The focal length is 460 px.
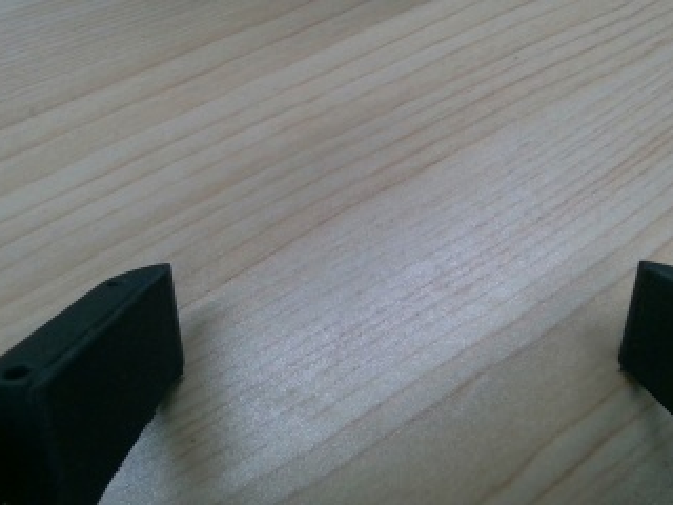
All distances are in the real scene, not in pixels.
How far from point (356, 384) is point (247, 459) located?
0.030 metres

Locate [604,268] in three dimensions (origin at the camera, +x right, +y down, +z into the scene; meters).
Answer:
(0.074, 0.004, 0.123)

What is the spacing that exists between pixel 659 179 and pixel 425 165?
0.072 m

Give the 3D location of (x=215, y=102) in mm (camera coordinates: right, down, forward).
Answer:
(-38, -48, 147)

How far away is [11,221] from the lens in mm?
133

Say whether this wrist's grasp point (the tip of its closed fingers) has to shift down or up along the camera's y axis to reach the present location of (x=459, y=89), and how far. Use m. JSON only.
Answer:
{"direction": "up", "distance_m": 0.062}

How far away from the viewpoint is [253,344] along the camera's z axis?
0.116 m

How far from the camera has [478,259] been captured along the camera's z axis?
0.125 metres

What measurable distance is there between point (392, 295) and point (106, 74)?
12.0 cm

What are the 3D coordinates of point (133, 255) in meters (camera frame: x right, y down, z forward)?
(-0.056, 0.001, 0.127)

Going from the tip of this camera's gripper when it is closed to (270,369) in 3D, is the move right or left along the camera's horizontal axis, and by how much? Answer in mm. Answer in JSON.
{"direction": "left", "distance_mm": 30}

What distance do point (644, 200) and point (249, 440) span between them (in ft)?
0.423

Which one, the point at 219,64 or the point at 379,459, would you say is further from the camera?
the point at 219,64

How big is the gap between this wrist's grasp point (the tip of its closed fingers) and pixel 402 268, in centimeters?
1.3

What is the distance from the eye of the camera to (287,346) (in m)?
0.116

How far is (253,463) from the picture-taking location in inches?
4.09

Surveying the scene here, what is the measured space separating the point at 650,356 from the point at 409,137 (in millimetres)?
88

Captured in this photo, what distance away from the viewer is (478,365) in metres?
0.113

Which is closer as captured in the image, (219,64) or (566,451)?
(566,451)

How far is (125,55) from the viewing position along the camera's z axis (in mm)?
158

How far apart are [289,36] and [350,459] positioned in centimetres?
13.7

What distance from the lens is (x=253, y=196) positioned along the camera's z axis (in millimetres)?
133

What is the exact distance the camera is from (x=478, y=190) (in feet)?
0.443

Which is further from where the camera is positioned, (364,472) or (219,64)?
(219,64)

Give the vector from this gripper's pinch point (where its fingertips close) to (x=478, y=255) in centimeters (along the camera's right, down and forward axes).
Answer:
(2.6, -0.7, 1.3)
